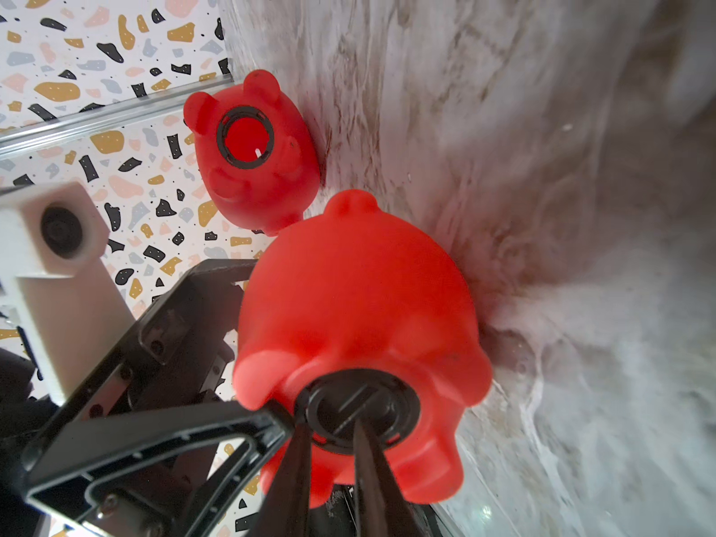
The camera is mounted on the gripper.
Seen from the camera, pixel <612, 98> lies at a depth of 69 mm.
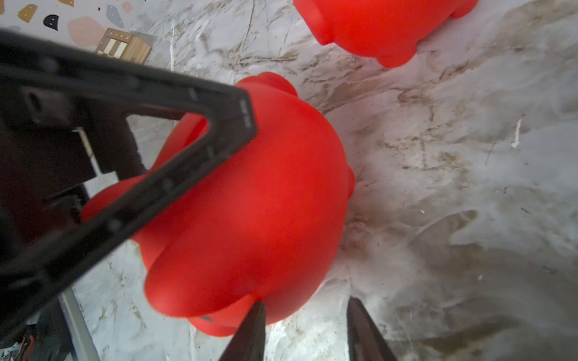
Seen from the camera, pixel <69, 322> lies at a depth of 302 mm.
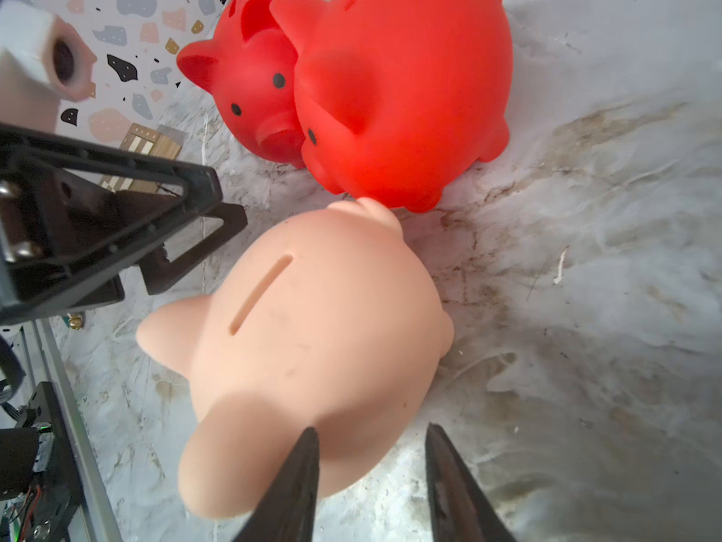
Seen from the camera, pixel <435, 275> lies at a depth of 183 mm.
